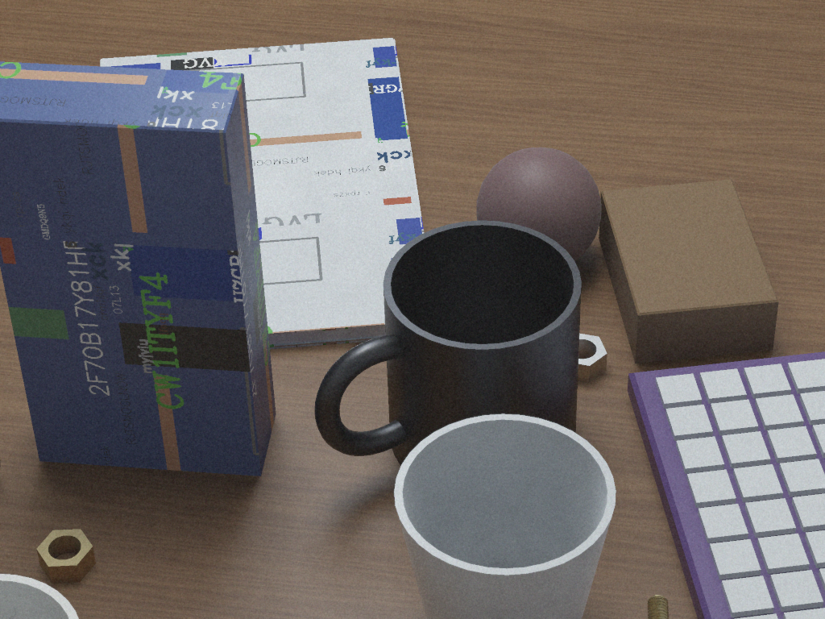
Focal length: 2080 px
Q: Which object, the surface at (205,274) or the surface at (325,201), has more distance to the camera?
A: The surface at (325,201)
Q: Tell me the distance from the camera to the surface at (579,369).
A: Approx. 89.6 cm
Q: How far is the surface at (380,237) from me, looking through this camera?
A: Approx. 96.3 cm
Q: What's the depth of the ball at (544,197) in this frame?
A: Approx. 91.7 cm
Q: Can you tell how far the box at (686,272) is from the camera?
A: Approx. 90.8 cm
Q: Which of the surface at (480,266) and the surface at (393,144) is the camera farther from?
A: The surface at (393,144)
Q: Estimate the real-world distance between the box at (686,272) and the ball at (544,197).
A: Approx. 7.0 cm
